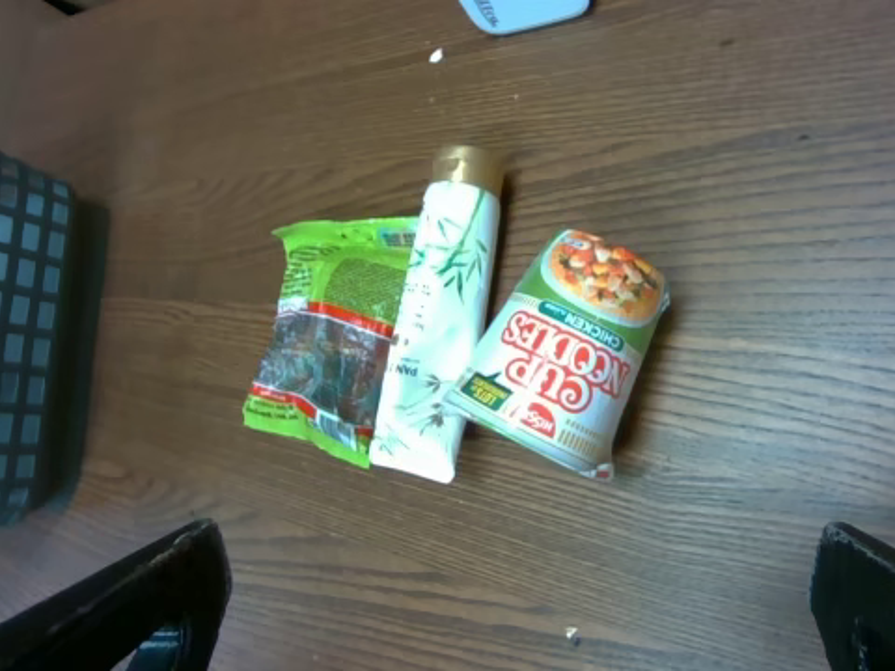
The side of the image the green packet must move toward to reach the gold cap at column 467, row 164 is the right.
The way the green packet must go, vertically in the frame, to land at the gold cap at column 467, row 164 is up.
